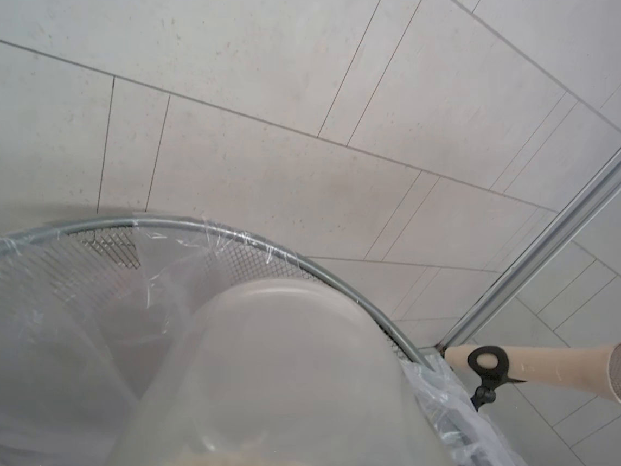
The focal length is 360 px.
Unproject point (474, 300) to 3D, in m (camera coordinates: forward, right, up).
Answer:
(0.741, 0.322, -0.129)

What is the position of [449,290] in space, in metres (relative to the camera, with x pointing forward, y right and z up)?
(0.666, 0.246, -0.100)

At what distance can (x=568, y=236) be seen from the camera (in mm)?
696

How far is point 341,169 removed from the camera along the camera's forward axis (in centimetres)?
38.8

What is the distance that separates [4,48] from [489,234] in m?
0.61

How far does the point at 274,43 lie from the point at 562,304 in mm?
690

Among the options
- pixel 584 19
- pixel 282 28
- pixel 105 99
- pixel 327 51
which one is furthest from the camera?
pixel 584 19

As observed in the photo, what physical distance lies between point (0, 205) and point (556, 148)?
641 millimetres

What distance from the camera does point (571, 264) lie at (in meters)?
0.70

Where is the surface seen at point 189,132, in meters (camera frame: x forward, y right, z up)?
(0.294, -0.099, 0.075)

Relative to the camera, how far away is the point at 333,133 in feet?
1.17

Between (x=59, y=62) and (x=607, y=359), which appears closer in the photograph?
(x=59, y=62)

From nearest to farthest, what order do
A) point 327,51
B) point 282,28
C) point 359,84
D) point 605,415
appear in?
point 282,28 → point 327,51 → point 359,84 → point 605,415

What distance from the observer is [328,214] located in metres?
0.42

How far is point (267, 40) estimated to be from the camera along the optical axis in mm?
283

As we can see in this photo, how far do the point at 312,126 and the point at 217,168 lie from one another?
9.3 centimetres

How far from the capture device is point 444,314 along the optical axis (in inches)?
28.17

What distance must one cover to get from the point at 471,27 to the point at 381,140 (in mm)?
115

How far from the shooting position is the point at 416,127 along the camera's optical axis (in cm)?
40.1

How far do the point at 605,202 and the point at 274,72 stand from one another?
64.9 centimetres

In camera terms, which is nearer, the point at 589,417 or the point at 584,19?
the point at 584,19

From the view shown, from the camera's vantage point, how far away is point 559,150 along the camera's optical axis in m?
0.55
